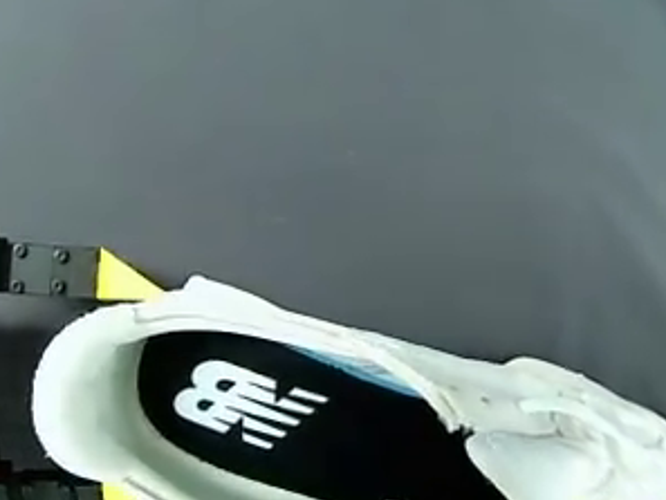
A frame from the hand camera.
Query: What's the camera-distance offset of point [283, 245] beyond point [223, 498]?
Result: Approximately 7.5cm.
Query: Depth of point [427, 182] from the viewer?
Result: Approximately 24.2cm.
Query: In this picture, how far from the camera is point [402, 164]?
Result: Approximately 24.3cm.
Query: how far away is point [281, 39] from the camera in this shot
Result: Approximately 25.6cm.
Query: From where this photo was taken, how far away is point [431, 57]?
Result: Approximately 25.7cm.
Query: What's the distance from my viewpoint to point [393, 90]?
Result: Approximately 25.2cm.
